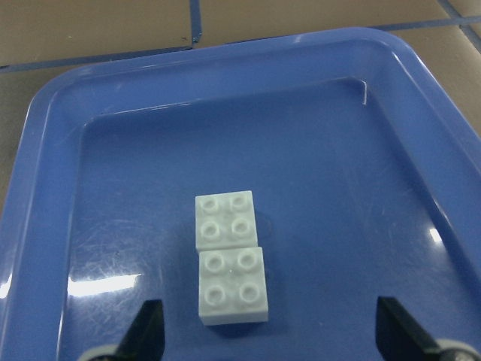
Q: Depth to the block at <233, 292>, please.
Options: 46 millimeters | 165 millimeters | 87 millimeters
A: 165 millimeters
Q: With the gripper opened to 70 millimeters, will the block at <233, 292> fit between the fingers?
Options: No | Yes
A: Yes
